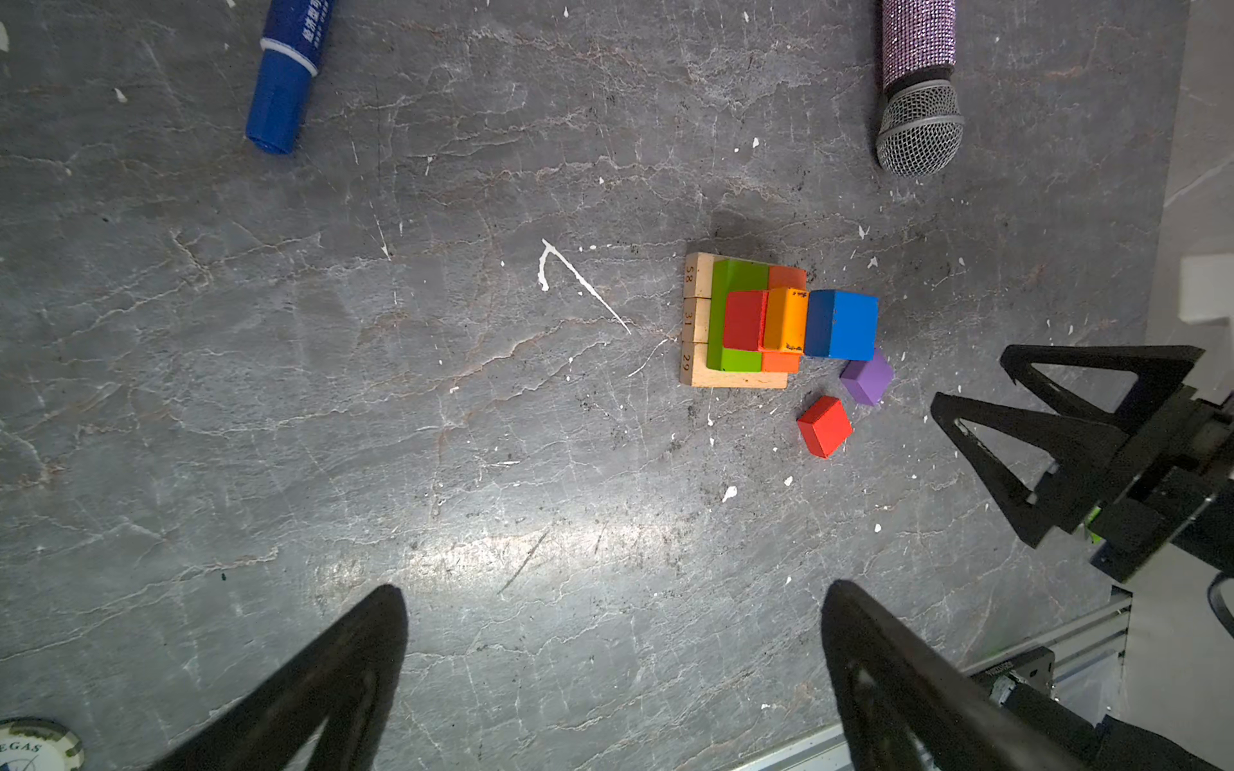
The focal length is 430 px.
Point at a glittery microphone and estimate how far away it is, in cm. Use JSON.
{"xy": [923, 124], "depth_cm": 28.0}
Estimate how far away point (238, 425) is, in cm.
18.7
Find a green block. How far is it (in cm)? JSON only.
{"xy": [739, 277], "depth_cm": 24.8}
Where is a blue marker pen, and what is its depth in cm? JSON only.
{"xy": [272, 94], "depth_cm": 17.0}
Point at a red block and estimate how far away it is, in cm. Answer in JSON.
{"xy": [824, 424], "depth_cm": 30.5}
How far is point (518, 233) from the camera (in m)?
0.226
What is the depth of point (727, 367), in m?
0.251
